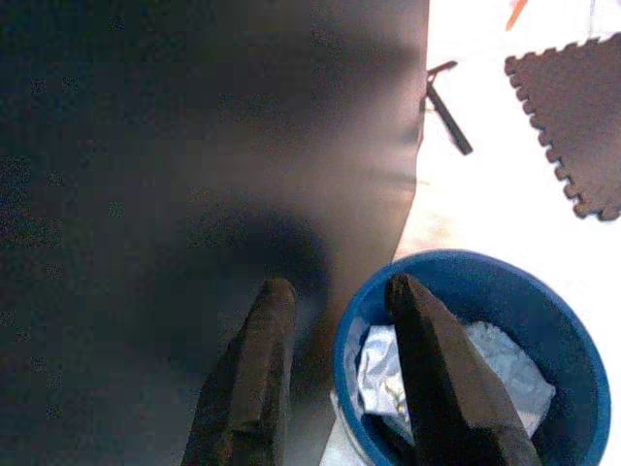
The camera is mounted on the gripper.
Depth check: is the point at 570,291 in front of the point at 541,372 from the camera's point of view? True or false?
false

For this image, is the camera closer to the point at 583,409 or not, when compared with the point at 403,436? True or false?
true

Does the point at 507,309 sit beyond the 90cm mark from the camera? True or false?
false

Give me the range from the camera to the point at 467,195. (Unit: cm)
about 87.6cm

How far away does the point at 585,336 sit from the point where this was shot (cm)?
about 43.7cm

